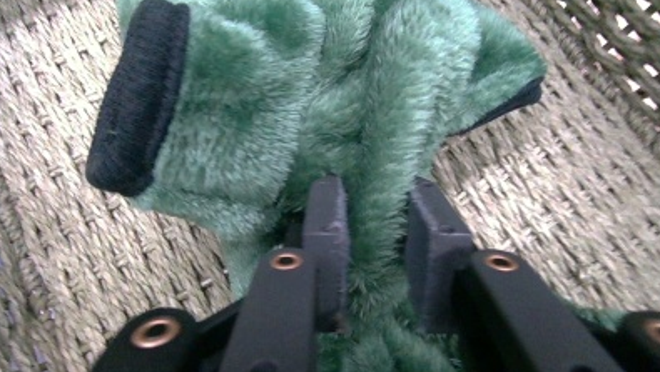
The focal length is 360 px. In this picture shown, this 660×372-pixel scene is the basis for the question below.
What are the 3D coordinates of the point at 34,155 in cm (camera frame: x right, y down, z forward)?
(-13.2, -1.4, 16.4)

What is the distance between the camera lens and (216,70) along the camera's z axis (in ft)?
0.30

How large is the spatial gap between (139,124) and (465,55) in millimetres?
84

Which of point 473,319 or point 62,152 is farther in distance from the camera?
point 62,152

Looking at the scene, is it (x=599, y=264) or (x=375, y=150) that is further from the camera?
(x=599, y=264)

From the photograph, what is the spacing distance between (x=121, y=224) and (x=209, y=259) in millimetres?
42

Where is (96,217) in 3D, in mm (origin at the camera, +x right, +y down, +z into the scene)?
(-100, 13, 156)

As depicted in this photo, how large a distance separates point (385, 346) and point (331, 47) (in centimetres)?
9.2

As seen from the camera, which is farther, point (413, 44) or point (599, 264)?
point (599, 264)

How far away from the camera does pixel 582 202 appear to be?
14.7cm

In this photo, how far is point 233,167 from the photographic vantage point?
9.7 centimetres

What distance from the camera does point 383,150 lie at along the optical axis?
0.10 meters

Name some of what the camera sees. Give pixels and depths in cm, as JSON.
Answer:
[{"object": "black ribbed cuff", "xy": [139, 99], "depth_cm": 8.9}, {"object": "green garment", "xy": [378, 189], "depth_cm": 9.6}]

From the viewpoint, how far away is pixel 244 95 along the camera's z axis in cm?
9.6

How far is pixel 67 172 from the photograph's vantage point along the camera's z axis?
0.16 m

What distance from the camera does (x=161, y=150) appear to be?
93 mm

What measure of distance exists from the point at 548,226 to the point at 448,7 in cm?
10.2

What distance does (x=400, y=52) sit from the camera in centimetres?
9.1
